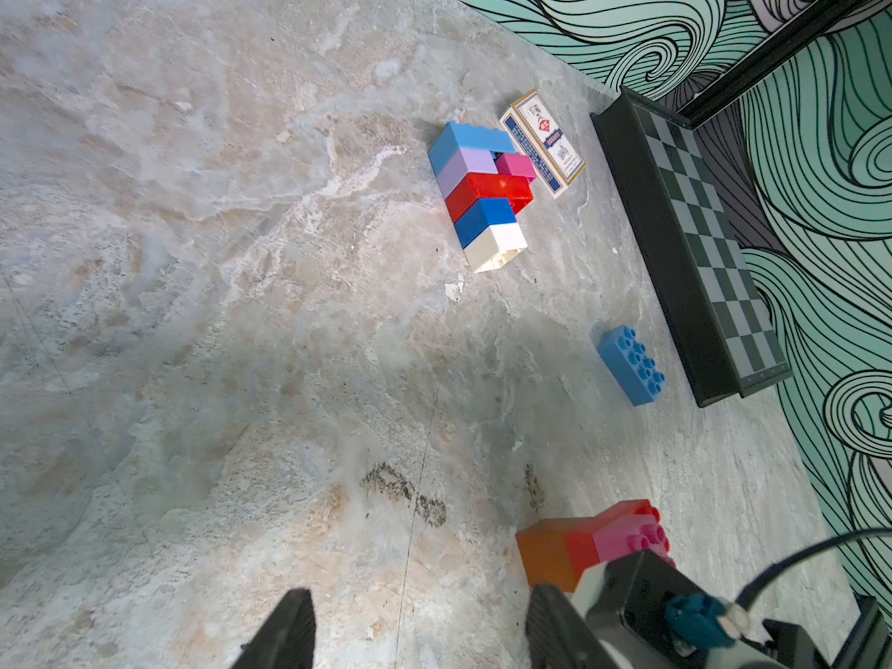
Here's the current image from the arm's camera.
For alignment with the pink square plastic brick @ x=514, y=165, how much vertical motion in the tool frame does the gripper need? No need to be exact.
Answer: 8 cm up
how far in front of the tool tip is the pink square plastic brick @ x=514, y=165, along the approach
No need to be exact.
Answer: approximately 30 cm
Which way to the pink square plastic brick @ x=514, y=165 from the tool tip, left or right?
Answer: right
